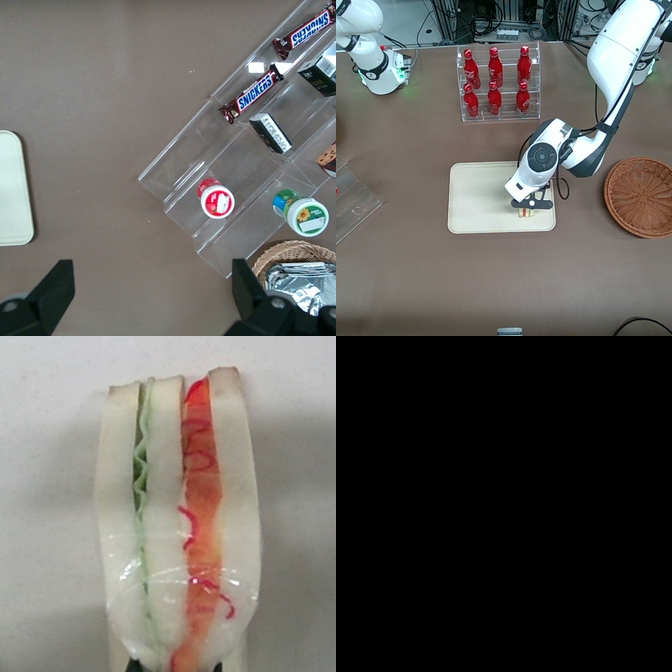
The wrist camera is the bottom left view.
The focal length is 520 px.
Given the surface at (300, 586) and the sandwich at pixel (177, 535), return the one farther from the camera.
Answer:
surface at (300, 586)
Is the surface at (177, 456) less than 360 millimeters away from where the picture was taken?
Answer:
yes
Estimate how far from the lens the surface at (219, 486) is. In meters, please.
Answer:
0.157
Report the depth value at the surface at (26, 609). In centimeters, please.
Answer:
22.0
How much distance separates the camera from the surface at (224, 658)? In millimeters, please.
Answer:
140
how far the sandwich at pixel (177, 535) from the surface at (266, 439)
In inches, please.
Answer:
2.7
